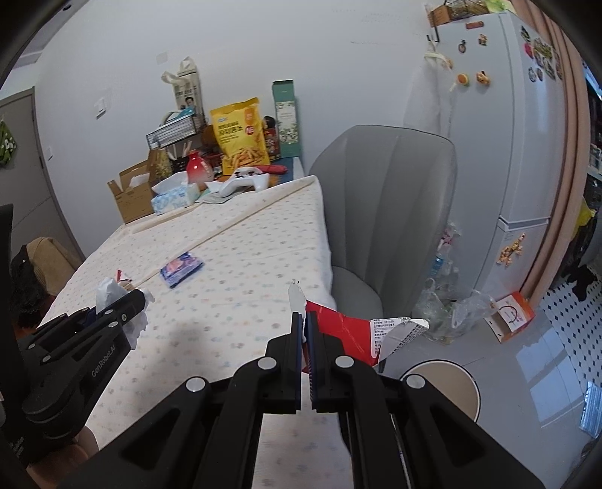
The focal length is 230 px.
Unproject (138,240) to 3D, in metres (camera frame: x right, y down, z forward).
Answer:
(-0.423, -0.045, 0.494)

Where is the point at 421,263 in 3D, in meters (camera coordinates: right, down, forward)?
(0.241, 0.011, 0.418)

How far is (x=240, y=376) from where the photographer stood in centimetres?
6.9

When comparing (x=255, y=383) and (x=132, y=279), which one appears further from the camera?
(x=132, y=279)

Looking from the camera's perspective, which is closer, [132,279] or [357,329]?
[357,329]

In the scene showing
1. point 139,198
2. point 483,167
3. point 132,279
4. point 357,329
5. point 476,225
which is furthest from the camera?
point 476,225

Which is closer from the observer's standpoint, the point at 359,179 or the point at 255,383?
the point at 255,383

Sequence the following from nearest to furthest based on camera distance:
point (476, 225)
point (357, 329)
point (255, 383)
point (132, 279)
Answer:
point (255, 383) → point (357, 329) → point (132, 279) → point (476, 225)

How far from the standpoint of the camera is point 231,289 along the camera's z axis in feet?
1.053

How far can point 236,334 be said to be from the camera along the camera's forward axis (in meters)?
0.255

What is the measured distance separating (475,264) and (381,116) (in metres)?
0.822

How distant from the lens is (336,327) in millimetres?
132

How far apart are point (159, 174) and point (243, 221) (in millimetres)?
493

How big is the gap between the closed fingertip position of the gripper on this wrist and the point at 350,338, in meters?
0.031

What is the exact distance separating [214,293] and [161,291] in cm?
10.9

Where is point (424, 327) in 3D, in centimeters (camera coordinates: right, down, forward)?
(7.9, 4.5, 12.9)

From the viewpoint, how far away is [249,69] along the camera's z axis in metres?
0.754

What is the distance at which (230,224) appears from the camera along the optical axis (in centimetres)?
47.3

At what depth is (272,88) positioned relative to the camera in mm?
766

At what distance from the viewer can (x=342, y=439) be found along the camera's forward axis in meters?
0.155

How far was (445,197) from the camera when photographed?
36.9cm

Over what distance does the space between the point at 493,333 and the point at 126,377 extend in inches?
55.28

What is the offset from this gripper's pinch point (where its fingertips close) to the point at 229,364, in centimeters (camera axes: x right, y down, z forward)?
(-7.8, 7.9, 9.4)

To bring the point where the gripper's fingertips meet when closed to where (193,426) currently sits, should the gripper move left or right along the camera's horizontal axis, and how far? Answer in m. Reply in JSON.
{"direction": "left", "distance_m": 0.032}

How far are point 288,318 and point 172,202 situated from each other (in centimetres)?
54.6

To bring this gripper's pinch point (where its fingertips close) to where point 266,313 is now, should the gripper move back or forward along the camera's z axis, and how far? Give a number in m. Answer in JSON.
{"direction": "forward", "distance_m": 0.147}

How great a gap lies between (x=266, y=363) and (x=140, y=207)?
791mm
